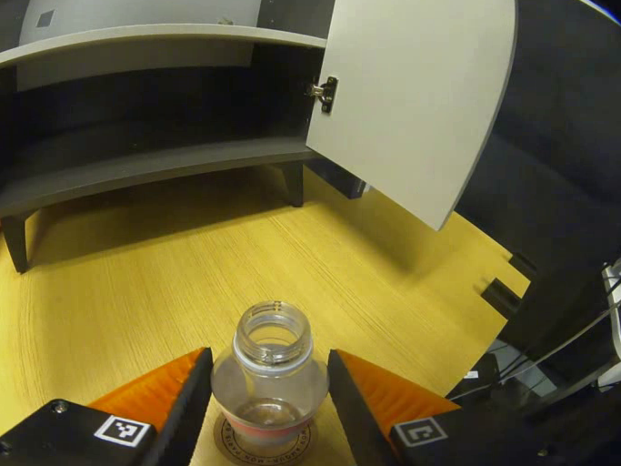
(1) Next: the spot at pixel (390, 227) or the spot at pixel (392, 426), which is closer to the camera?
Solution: the spot at pixel (392, 426)
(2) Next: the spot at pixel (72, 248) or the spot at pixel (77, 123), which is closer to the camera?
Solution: the spot at pixel (72, 248)
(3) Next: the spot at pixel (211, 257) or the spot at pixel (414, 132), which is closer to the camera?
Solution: the spot at pixel (414, 132)
